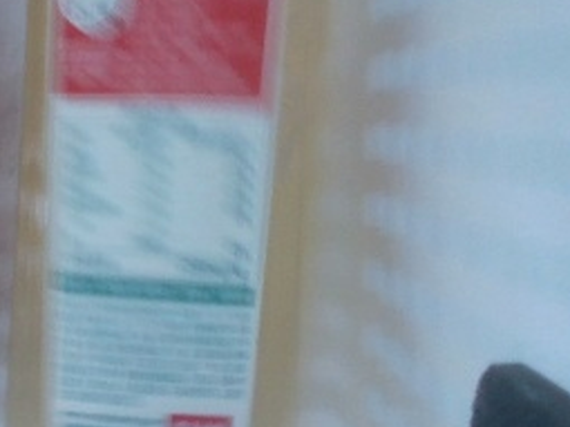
> I want to know how far pixel (280, 182) is from the camera.
20.8 cm or so.
> What is the Euclidean distance between pixel (217, 287) and pixel (130, 209)?
It comes to 2.3 cm.
> Where along the depth axis is pixel (144, 184), counting from the camera?
Pixel (144, 184) sits about 19.7 cm away.
> Depth estimate for pixel (193, 215), please.
I'd say 19.9 cm.
> Depth estimate for pixel (217, 287), please.
Depth: 20.2 cm.
